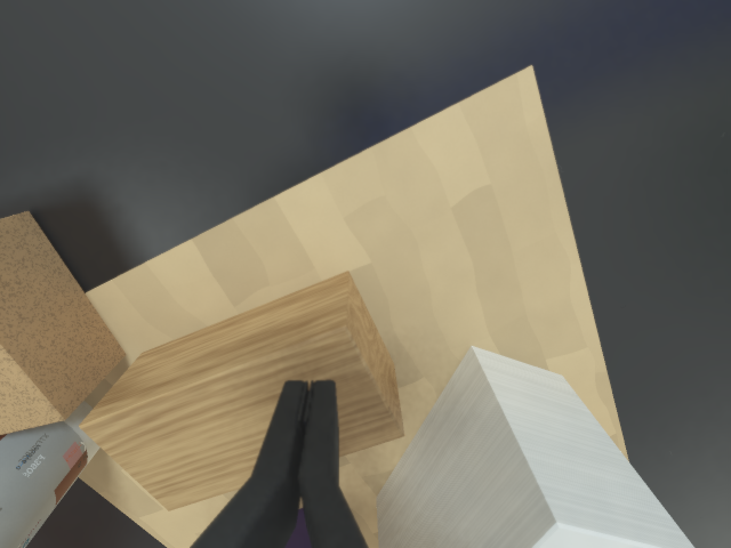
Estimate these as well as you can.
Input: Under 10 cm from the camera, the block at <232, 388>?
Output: no
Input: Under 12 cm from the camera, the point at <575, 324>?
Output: no
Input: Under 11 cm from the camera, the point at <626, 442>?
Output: no
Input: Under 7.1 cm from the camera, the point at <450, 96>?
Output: no
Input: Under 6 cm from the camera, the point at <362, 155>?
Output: no
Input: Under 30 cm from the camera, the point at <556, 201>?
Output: yes
